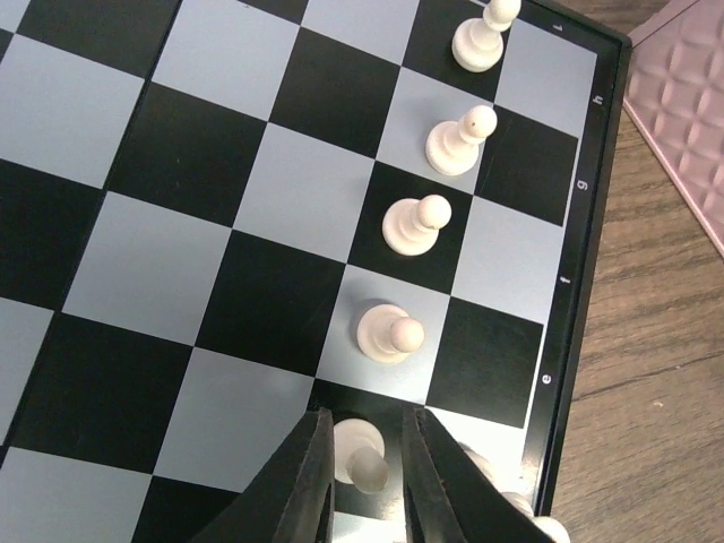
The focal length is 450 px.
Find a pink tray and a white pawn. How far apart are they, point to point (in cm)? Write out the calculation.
Pink tray: pixel (674, 89), depth: about 15.3 cm
White pawn: pixel (454, 141), depth: about 12.4 cm
Gap in the image plane: about 8.8 cm
Depth gap = 15.3 - 12.4 = 2.9 cm
Straight-line distance = sqrt(gap in the image plane^2 + depth gap^2) = sqrt(8.8^2 + 2.9^2) = 9.3 cm
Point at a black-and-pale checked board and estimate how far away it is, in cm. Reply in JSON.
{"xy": [207, 155], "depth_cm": 11.7}
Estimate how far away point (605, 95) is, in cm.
14.9
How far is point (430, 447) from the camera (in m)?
0.072
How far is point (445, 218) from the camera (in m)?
0.106
